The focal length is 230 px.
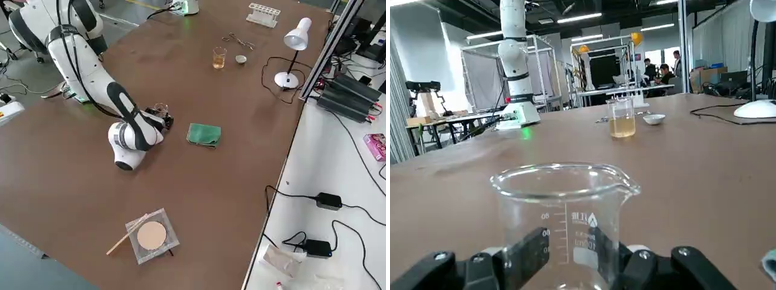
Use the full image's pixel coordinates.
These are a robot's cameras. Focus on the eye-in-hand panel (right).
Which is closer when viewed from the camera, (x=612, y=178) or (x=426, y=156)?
(x=612, y=178)

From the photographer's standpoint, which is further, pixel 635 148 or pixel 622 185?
pixel 635 148

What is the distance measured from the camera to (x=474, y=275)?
0.330ft

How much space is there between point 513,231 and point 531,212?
15 millimetres

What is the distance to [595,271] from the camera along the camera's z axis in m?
0.113

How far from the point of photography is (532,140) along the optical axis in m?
0.759

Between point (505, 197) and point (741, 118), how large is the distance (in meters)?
0.724

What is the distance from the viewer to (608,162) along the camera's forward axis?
445 millimetres

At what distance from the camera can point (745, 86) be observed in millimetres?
1259

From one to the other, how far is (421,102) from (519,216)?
143.37 inches

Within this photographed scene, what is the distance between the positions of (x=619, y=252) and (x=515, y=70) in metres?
1.085

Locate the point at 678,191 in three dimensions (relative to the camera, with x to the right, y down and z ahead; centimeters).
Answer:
(12.0, 5.7, 29.6)

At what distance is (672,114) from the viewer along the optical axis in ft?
2.894

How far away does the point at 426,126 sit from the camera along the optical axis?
113.66 inches

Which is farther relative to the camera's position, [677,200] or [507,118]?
[507,118]

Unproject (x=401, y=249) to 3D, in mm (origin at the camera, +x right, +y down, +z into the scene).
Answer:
(-199, 113, 254)

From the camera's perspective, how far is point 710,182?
306mm
